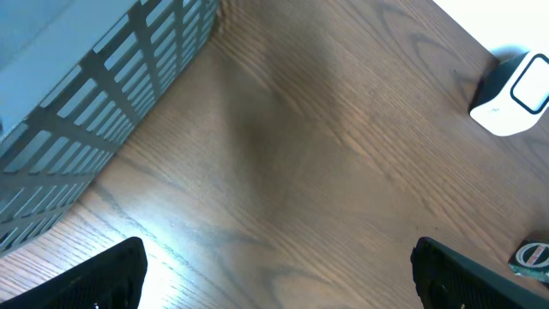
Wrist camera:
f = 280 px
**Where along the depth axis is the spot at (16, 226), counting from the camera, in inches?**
About 8.3 inches from the camera.

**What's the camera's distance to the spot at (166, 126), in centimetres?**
Approximately 36.7 centimetres.

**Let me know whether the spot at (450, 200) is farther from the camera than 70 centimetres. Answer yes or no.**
No.

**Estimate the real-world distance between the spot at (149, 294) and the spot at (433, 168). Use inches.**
Looks like 18.2 inches.

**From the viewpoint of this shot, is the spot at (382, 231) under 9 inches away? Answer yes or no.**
No.

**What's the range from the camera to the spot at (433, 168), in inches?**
18.4 inches from the camera.

